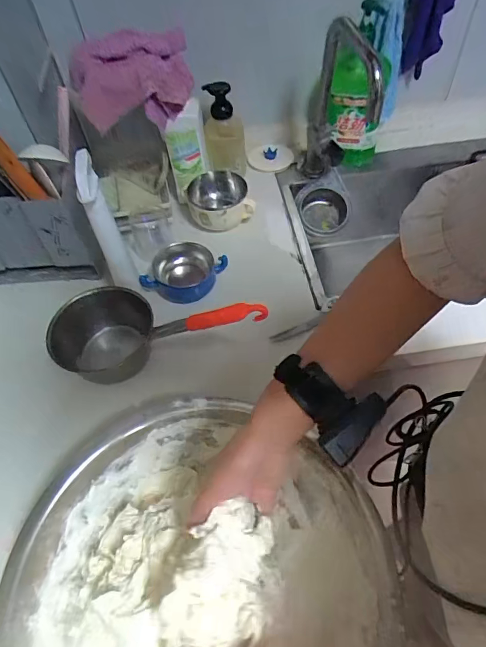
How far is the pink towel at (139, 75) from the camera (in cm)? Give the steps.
Opposite edges: (69, 81), (194, 81)
Real size: about 20.9 cm
Apparent size = 194 - 69 = 125 px
Focal length: about 420 px
Distance = focal length * real size / apparent size = 420 * 20.9 / 125 = 70.2 cm
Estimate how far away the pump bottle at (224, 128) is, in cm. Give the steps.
Opposite edges: (219, 81), (228, 170)
Real size: about 19.1 cm
Apparent size = sqrt((228 - 219)^2 + (170 - 81)^2) = 89 px
Distance = focal length * real size / apparent size = 420 * 19.1 / 89 = 90.1 cm
